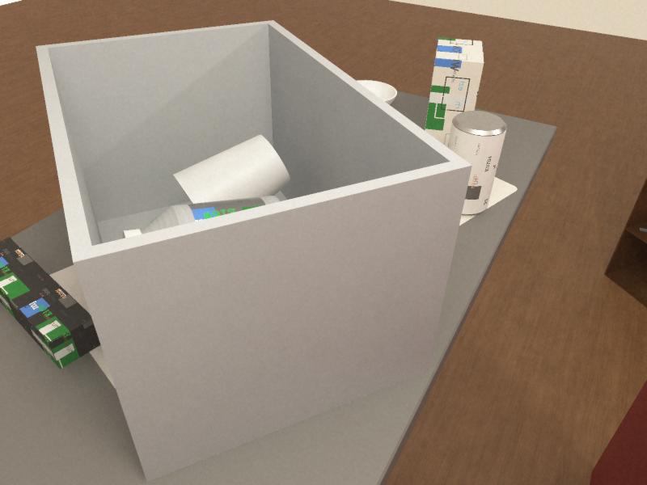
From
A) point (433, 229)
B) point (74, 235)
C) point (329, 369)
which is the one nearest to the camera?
point (74, 235)

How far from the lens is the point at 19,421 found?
45.9 centimetres

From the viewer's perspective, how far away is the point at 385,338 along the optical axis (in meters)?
0.449

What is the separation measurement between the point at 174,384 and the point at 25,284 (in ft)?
0.865

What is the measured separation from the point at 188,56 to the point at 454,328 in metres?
0.420

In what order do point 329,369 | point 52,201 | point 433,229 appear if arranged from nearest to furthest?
point 433,229 < point 329,369 < point 52,201

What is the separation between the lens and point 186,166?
694 mm

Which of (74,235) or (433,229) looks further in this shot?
(433,229)

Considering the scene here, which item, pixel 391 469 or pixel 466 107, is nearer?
pixel 391 469

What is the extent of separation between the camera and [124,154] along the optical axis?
649 mm

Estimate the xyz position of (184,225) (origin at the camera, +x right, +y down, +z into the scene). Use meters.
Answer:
(-0.080, -0.010, 0.314)

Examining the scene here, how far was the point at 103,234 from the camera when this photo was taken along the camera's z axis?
2.179 feet

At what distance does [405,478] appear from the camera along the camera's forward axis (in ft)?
4.359

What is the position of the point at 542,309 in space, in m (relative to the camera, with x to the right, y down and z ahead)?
(0.730, 0.223, 1.810)

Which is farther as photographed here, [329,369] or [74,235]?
[329,369]

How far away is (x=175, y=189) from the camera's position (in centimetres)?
70.5

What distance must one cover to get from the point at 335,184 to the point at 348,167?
43 millimetres

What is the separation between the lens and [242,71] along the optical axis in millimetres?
655

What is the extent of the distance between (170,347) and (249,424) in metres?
0.123

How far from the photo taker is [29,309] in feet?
1.678

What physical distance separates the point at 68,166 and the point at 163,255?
0.373ft

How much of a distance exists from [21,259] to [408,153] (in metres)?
0.418

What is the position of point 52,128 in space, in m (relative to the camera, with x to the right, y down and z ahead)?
(-0.204, -0.085, 0.408)
